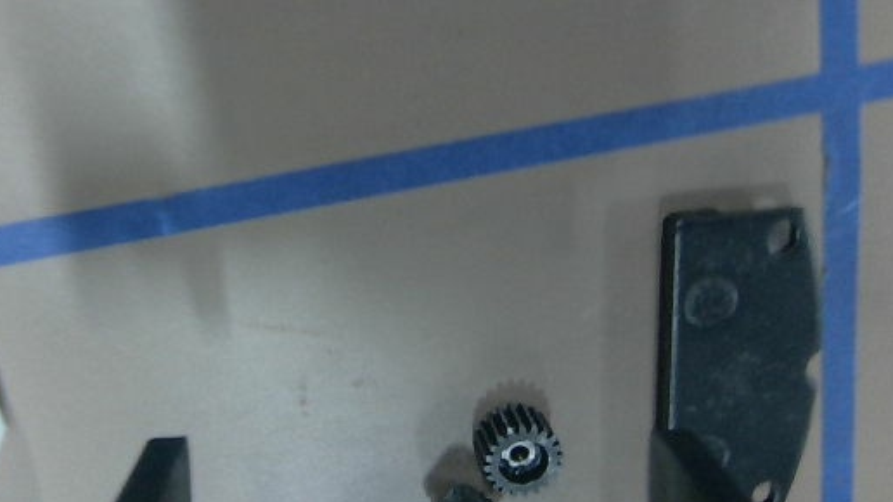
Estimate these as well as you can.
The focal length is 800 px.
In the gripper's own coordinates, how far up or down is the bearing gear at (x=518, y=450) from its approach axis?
Down: 2.4 cm.
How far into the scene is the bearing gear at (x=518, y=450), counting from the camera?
21.5 cm.
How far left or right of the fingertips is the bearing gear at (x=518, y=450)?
Right: 3.1 cm.
